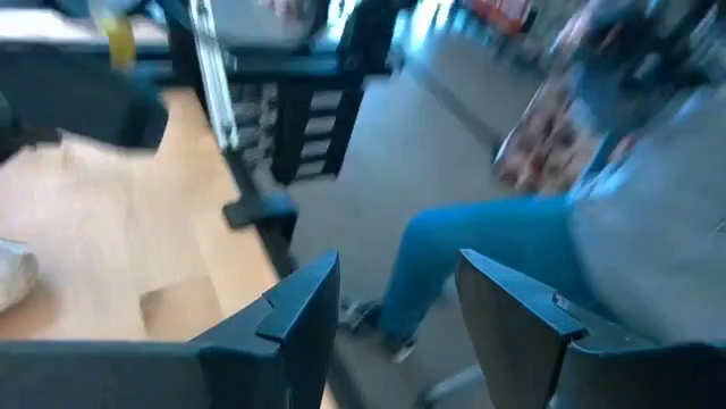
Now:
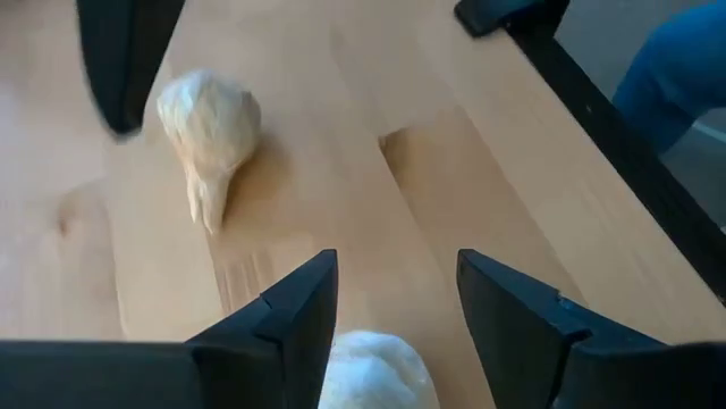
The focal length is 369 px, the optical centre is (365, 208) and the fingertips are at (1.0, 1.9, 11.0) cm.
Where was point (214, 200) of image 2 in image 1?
out of view
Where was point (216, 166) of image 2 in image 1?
out of view
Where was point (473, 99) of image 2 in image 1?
[219, 271]
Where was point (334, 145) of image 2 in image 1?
[101, 297]
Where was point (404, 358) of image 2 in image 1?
out of view
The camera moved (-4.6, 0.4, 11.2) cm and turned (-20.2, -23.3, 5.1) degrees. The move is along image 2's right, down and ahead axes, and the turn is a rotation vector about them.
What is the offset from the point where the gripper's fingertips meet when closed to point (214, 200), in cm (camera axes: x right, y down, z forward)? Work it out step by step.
Same point in image 1: out of view, so can't triangulate
Depth by eye: about 17.4 cm
Right of the camera = (x - centre x) * depth / focal length = (214 - 365) * 17.4 / 369 = -7.1 cm
Down from the camera = (y - centre y) * depth / focal length = (200 - 208) * 17.4 / 369 = -0.4 cm
From the fingertips = (right, down, depth) - fingertips = (-7.1, -0.4, 17.4) - (1.0, 1.9, 11.0) = (-8.1, -2.3, 6.4) cm
Is that point where the fingertips would close? no
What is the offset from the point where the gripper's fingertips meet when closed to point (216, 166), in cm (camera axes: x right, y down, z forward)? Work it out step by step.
Same point in image 1: out of view, so can't triangulate
Depth by eye: about 17.1 cm
Right of the camera = (x - centre x) * depth / focal length = (216 - 365) * 17.1 / 369 = -6.9 cm
Down from the camera = (y - centre y) * depth / focal length = (166 - 208) * 17.1 / 369 = -1.9 cm
From the fingertips = (right, down, depth) - fingertips = (-6.9, -1.9, 17.1) - (1.0, 1.9, 11.0) = (-7.9, -3.8, 6.1) cm
Is that point where the fingertips would close? no
